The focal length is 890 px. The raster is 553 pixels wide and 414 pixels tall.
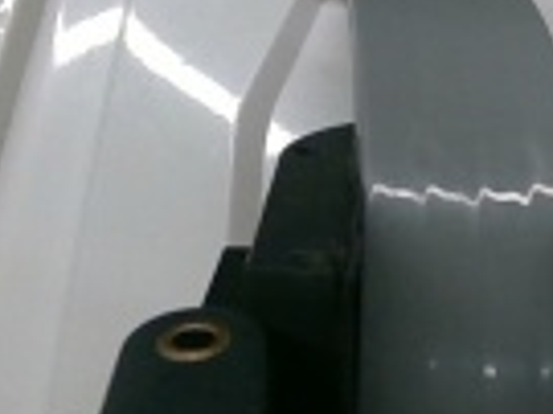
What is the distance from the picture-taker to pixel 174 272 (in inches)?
5.10

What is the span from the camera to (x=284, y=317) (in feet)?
0.234

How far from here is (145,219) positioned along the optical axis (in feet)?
0.451

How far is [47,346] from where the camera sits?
126 mm

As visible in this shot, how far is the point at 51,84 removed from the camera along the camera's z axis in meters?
0.163

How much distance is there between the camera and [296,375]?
0.238 ft

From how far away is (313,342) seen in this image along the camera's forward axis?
7.2cm

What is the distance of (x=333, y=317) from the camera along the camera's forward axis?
0.071m
